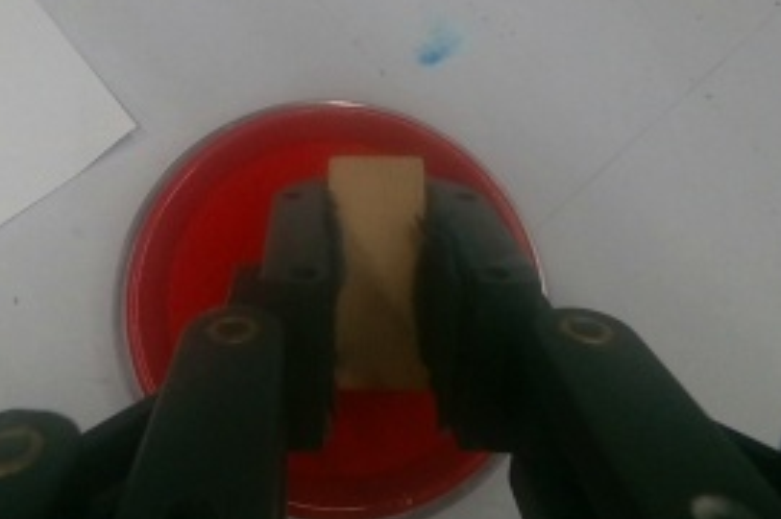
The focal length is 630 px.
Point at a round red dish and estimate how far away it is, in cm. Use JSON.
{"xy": [393, 465], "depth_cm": 10.6}
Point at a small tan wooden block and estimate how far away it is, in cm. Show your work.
Location: (376, 183)
Endpoints: (377, 156), (380, 387)
Apparent size = √((380 − 377)² + (387 − 156)²) = 231 px
True size ≈ 3.5 cm
Depth = focal length × true size / apparent size = 630 × 3.5 / 231 = 9.5 cm
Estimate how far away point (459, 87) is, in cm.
14.5
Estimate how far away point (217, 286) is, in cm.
11.4
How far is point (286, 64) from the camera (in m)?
0.143
